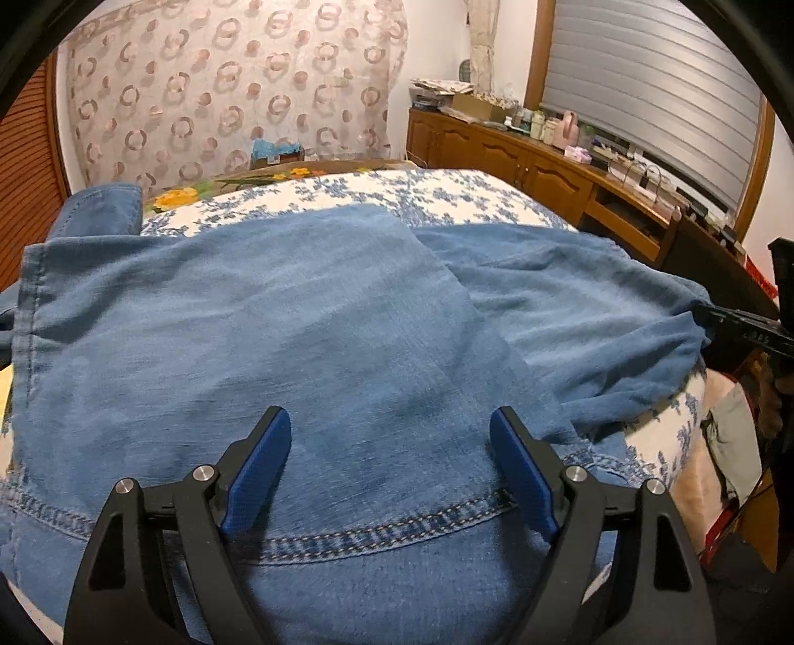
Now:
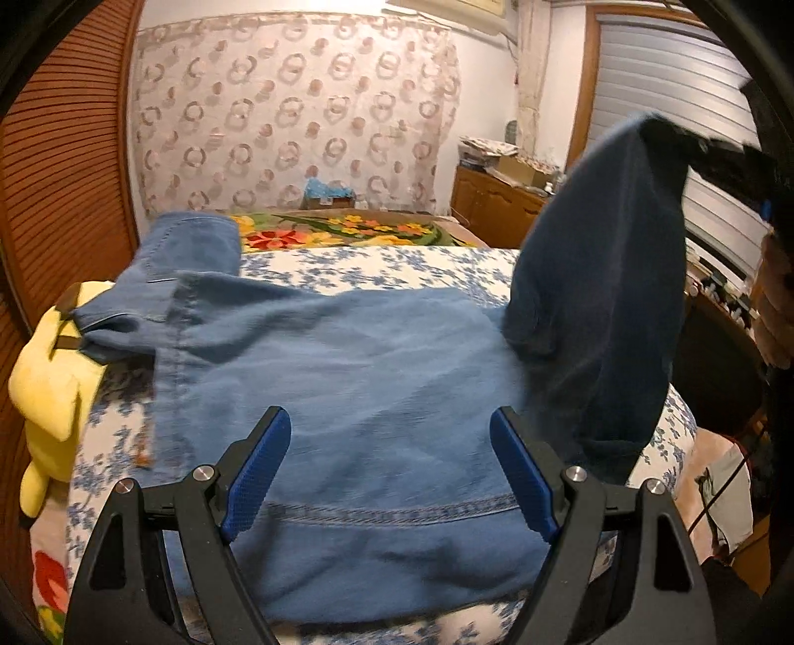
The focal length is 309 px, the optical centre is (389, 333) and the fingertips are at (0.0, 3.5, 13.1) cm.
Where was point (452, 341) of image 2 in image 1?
[355, 267]
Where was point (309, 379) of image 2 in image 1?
[158, 343]
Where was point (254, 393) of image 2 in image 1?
[97, 371]
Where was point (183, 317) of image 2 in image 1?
[35, 297]
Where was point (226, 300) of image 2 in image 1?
[79, 267]
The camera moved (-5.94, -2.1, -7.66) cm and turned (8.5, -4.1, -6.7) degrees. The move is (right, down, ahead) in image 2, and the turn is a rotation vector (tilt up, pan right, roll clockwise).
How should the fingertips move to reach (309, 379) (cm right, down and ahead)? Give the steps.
Same point in image 1: (158, 343)
Lens distortion: too large to triangulate
Depth by eye ~ 20.8 cm
Right of the camera ~ -5.5 cm
Down from the camera ~ 3.2 cm
Offset = (right, down, depth) - fingertips = (-5.5, 3.2, 20.8) - (0.0, 3.5, 13.1) = (-5.5, -0.3, 7.7) cm
Between the fingers? no
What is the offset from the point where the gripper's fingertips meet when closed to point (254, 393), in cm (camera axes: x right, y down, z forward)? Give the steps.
Same point in image 1: (97, 371)
Lens distortion: too large to triangulate
Depth by eye ~ 18.8 cm
Right of the camera ~ -8.9 cm
Down from the camera ~ 3.9 cm
Offset = (right, down, depth) - fingertips = (-8.9, 3.9, 18.8) - (0.0, 3.5, 13.1) = (-8.9, 0.4, 5.7) cm
Between the fingers? no
